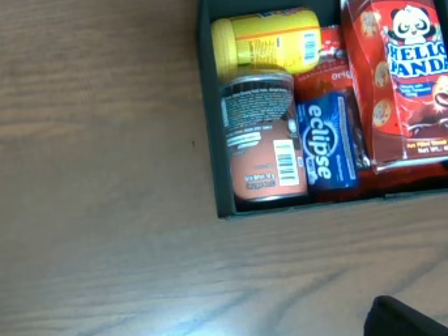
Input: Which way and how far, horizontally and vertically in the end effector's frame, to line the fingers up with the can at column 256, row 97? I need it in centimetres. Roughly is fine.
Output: Move the gripper 7 centimetres right and 3 centimetres down.
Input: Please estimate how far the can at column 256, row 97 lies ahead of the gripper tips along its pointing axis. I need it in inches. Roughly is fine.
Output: About 10 inches, forward only.
